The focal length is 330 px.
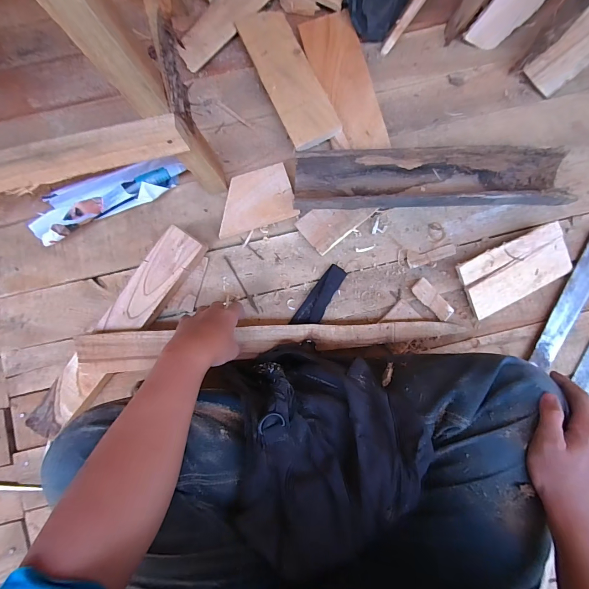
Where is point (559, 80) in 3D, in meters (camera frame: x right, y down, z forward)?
(0.454, -0.363, 0.550)

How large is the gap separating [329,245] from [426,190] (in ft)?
0.602

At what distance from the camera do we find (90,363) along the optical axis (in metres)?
0.496

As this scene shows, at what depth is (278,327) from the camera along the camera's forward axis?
511 mm

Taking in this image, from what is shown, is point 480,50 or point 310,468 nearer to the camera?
point 310,468

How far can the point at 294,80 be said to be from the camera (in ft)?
1.828

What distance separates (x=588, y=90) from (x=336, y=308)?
599 mm

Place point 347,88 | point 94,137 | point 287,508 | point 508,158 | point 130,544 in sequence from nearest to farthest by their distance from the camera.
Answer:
1. point 130,544
2. point 287,508
3. point 94,137
4. point 508,158
5. point 347,88

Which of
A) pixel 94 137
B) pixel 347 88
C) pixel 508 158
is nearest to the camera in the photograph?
pixel 94 137

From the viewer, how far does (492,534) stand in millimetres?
330

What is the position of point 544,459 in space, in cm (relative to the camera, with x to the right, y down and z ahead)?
(25.0, 16.6, 31.2)

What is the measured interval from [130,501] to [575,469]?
415mm

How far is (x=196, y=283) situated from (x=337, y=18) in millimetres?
520

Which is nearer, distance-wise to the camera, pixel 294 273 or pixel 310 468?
pixel 310 468

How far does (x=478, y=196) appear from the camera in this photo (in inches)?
18.90

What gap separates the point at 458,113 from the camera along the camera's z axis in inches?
22.82

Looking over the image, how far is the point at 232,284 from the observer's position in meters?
0.555

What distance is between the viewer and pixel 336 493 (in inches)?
14.11

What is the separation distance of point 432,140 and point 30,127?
2.284 ft

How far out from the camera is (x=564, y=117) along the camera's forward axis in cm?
56.9

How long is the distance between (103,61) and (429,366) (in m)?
0.476

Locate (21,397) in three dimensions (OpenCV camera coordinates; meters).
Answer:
(-0.452, 0.173, 0.554)

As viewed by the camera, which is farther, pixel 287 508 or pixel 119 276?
pixel 119 276
